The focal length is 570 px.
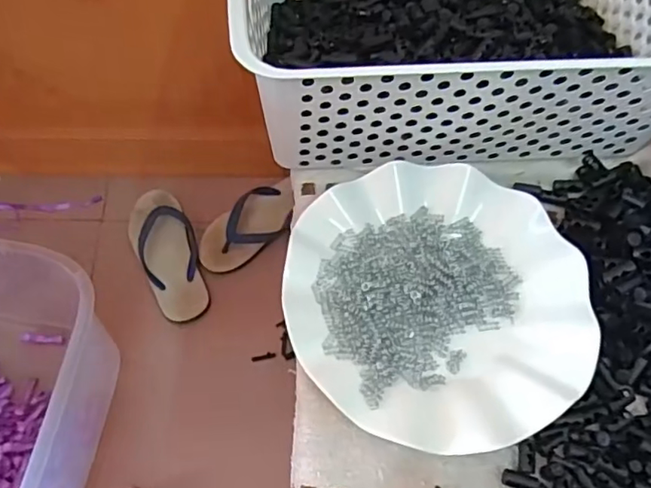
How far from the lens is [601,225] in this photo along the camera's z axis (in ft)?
1.25

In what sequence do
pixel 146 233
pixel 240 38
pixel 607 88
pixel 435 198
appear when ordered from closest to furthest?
pixel 240 38 → pixel 607 88 → pixel 435 198 → pixel 146 233

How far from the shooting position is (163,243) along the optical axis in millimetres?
891

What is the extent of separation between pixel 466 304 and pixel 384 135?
4.80 inches

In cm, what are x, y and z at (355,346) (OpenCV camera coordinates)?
(1.8, 6.2, 34.5)

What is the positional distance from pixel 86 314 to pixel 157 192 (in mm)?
354

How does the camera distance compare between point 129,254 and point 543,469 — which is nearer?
point 543,469

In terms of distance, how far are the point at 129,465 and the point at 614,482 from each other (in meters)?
0.67

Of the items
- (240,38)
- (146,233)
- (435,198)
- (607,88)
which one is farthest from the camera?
(146,233)

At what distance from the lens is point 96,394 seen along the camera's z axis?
2.569ft

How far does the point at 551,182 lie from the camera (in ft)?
1.37

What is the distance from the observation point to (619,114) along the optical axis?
37.4cm

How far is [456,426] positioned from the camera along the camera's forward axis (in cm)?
32.0

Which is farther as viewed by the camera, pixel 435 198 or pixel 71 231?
pixel 71 231

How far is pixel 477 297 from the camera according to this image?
36.6 cm

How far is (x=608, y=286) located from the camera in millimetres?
357

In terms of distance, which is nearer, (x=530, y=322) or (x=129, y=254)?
(x=530, y=322)

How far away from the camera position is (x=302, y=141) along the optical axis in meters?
0.38

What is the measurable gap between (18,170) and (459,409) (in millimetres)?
896

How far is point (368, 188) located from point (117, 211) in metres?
0.67

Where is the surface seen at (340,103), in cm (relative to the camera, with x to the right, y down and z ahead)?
(0.9, -8.5, 34.2)

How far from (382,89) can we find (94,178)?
0.76 meters

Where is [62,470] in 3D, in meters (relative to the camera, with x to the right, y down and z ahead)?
(-0.350, 0.302, 0.733)
